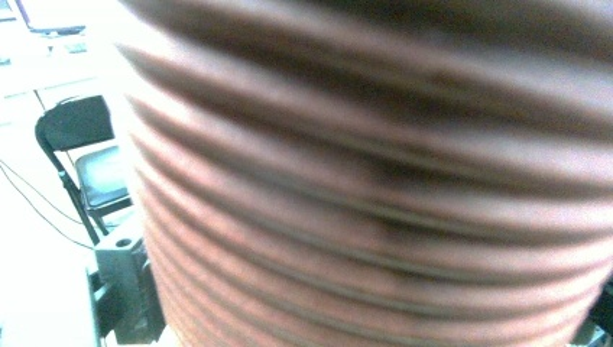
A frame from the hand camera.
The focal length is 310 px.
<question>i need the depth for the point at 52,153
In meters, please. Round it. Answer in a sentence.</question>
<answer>The z-distance from the camera to the point at 52,153 is 0.91 m.</answer>
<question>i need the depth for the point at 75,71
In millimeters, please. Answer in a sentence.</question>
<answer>From the lens, the point at 75,71 is about 1234 mm away.</answer>
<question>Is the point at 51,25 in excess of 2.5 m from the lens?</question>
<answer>Nope</answer>
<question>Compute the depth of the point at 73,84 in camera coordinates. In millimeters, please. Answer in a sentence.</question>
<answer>Seen from the camera, the point at 73,84 lies at a depth of 1238 mm.</answer>
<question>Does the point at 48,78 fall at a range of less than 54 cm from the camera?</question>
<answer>Nope</answer>
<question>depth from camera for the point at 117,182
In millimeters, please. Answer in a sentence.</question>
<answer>The range from the camera to the point at 117,182 is 1080 mm.</answer>
